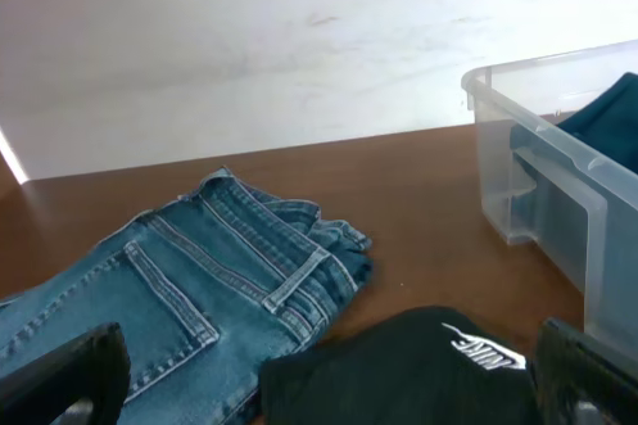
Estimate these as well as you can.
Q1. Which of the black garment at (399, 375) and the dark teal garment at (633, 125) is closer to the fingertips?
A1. The black garment.

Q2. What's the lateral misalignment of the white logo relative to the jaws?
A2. Right 8.0 cm.

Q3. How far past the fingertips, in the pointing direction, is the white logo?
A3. 9.6 cm.

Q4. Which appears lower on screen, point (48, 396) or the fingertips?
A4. Point (48, 396).

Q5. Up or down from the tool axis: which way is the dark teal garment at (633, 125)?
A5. Down.

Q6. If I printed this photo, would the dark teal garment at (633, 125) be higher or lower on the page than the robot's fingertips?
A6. Higher.

